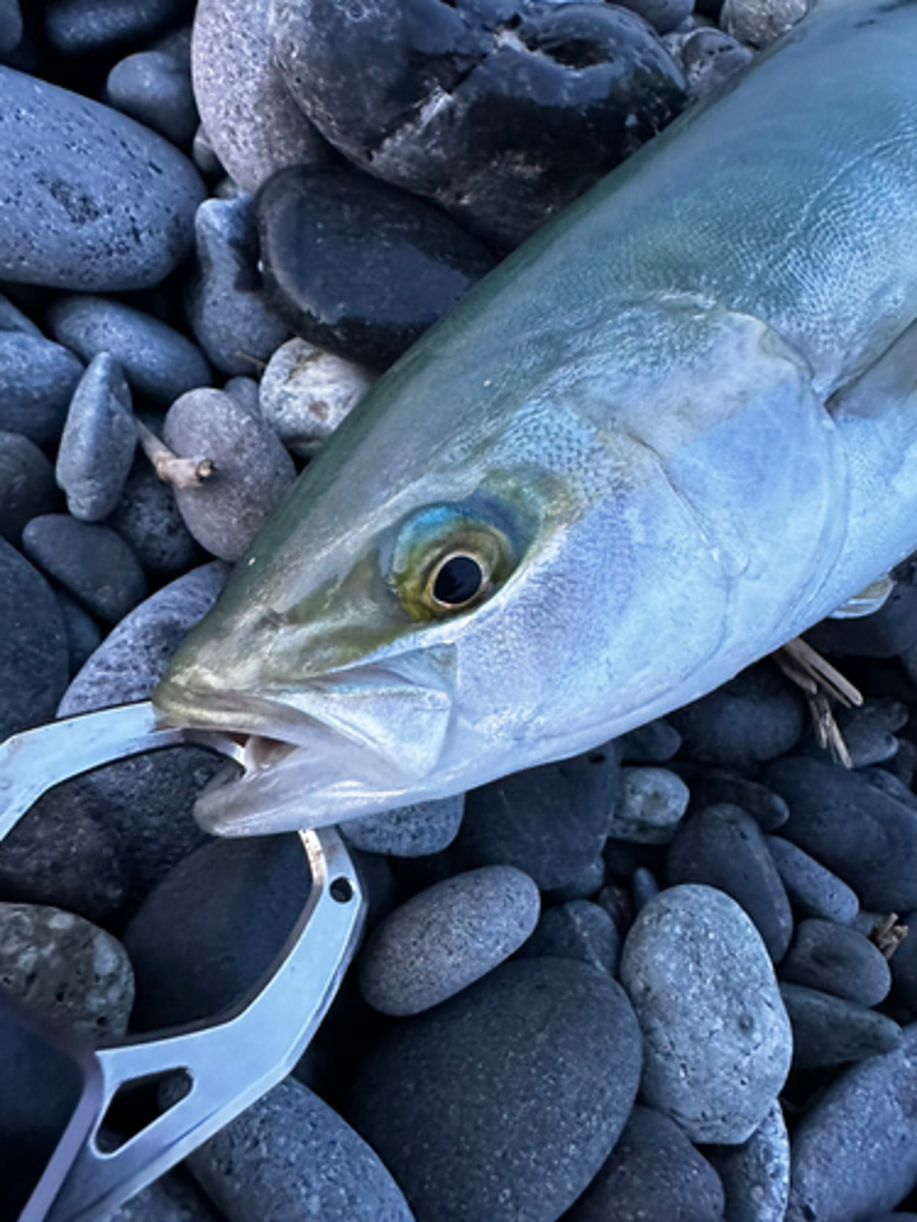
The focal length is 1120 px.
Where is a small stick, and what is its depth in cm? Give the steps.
Position in the image: (172, 463)
Edges: (138, 433), (201, 482)
Apparent span = √((201 - 138)² + (482 - 433)²) = 80 px
Actual span ≈ 2.1 cm
Depth = focal length · actual span / apparent span = 1120 · 2.1 / 80 = 29.4 cm
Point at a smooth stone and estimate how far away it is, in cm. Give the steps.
Position in the image: (705, 1015)
Edges: (681, 888), (732, 1145)
Apparent span = √((732 - 681)² + (1145 - 888)²) = 262 px
Actual span ≈ 6.6 cm
Depth = focal length · actual span / apparent span = 1120 · 6.6 / 262 = 28.2 cm
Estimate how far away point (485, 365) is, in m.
0.225
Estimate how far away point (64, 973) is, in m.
0.230
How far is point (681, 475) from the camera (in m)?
0.212
